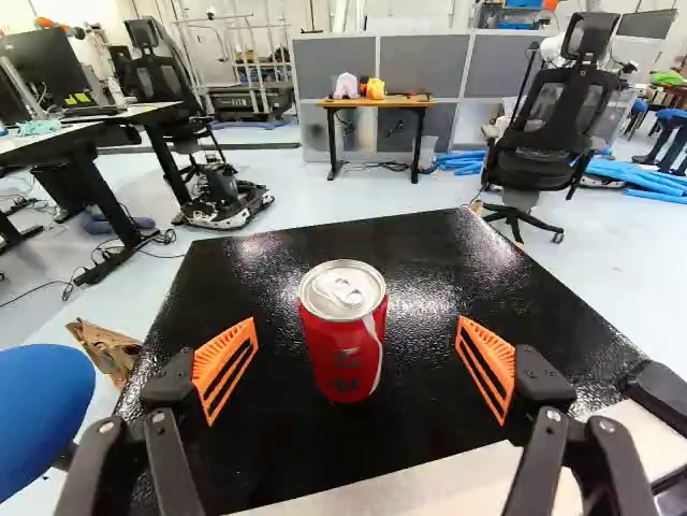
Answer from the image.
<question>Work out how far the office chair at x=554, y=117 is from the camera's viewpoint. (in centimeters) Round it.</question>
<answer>129 centimeters</answer>
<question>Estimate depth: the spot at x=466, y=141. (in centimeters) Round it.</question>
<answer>280 centimeters</answer>
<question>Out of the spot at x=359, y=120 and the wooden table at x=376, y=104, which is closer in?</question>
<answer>The wooden table at x=376, y=104</answer>
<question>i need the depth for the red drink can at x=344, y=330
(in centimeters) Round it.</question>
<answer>14 centimeters</answer>
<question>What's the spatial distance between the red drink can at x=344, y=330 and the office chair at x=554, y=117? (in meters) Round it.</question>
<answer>1.75 meters</answer>
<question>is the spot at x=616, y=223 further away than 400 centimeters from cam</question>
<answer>No</answer>
